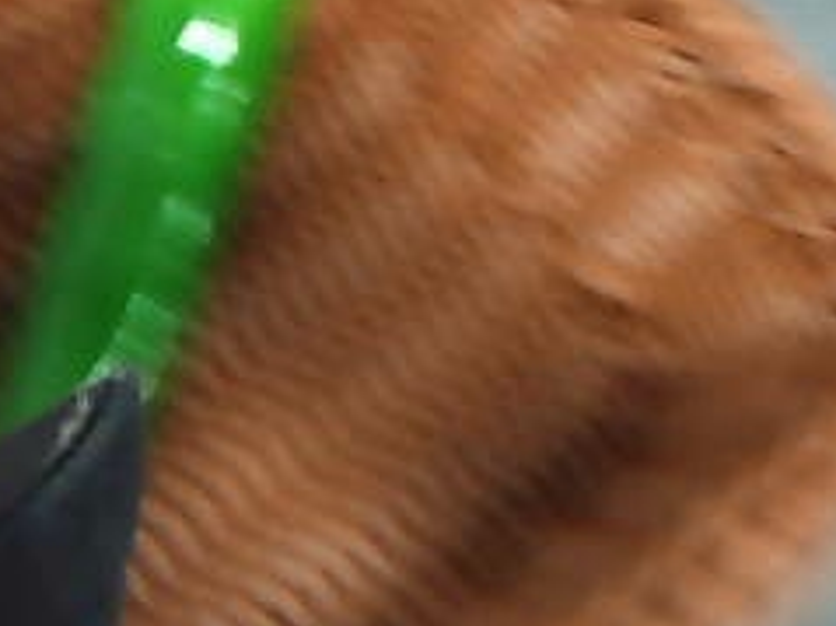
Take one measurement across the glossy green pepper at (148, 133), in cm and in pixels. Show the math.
Real size ≈ 3.1 cm
Edges: (80, 111), (250, 167)
Apparent size = √((250 − 80)² + (167 − 111)²) = 179 px
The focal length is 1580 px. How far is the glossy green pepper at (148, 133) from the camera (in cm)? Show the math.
Distance from the camera = focal length × real size / apparent size = 1580 × 3.1 / 179 = 27.4 cm
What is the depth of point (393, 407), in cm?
29.2
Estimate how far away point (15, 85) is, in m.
0.314
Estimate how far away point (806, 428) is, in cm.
24.2
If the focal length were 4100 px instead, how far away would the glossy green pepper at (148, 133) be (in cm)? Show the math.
Distance from the camera = focal length × real size / apparent size = 4100 × 3.1 / 179 = 71.0 cm
